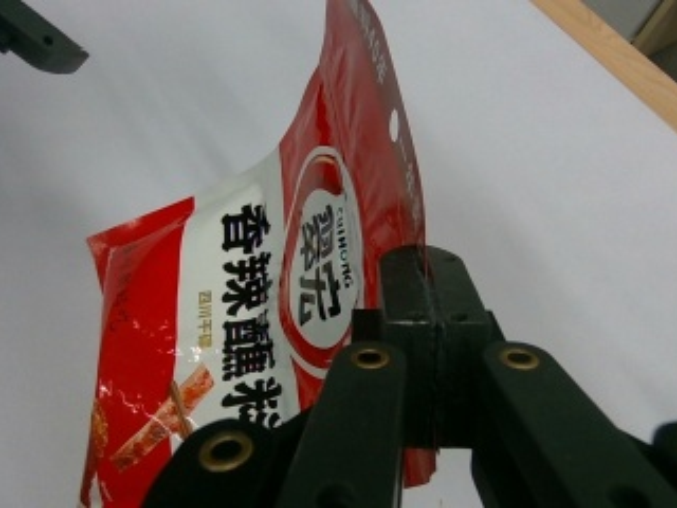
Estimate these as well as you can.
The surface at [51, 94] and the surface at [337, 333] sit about 27.1 centimetres from each other.
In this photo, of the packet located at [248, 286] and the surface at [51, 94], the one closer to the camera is the packet located at [248, 286].
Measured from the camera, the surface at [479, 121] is 33.4 centimetres away.
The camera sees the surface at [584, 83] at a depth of 36.5 centimetres.
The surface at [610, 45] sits 42.4 centimetres from the camera.
